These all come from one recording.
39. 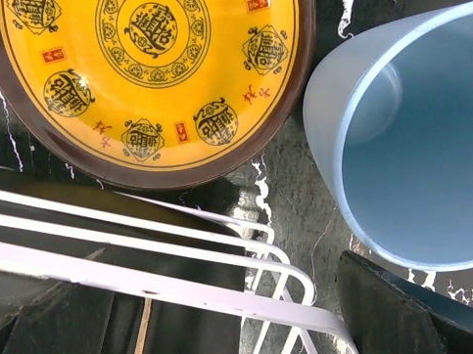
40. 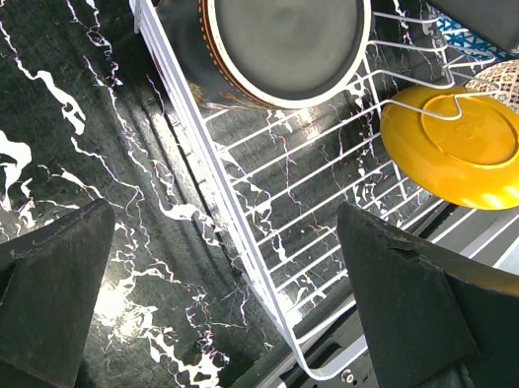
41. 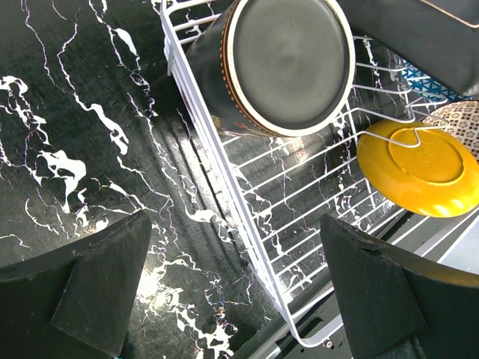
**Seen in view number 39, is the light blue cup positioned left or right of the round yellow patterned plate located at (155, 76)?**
Right.

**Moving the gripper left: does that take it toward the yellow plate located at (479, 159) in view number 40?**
Nope.

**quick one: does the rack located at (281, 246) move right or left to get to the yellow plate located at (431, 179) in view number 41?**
Right.

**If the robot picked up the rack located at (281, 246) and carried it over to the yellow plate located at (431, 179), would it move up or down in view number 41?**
Up.

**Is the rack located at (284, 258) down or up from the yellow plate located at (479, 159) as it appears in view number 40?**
Down.

